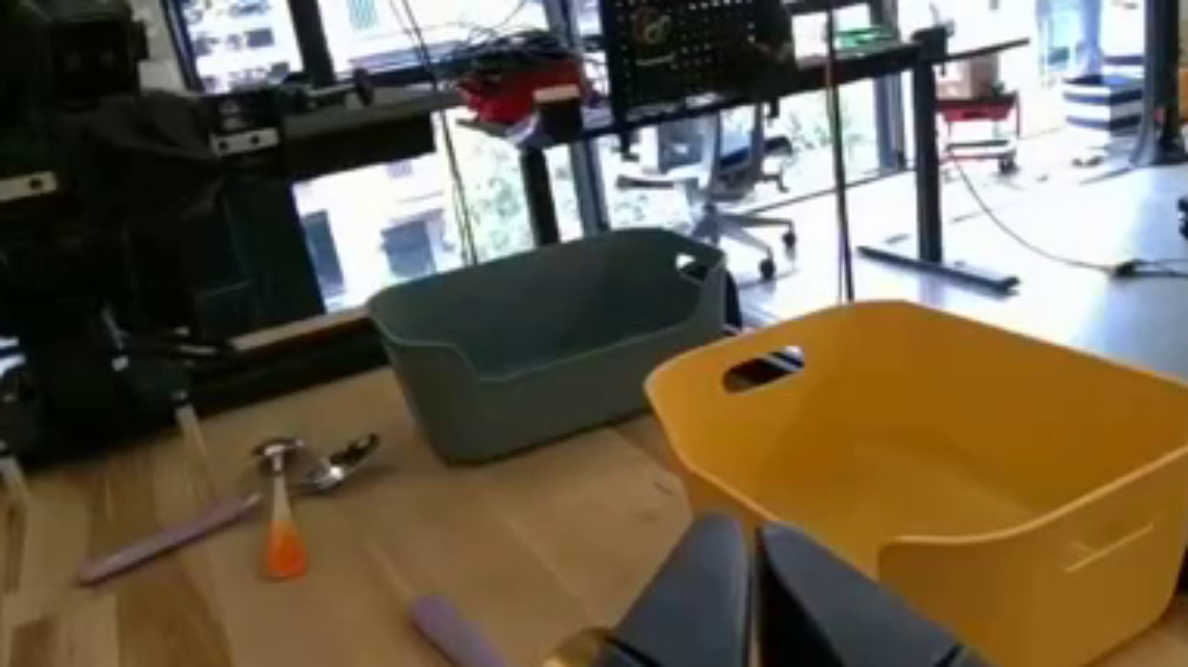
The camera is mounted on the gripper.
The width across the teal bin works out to 19.1 cm.
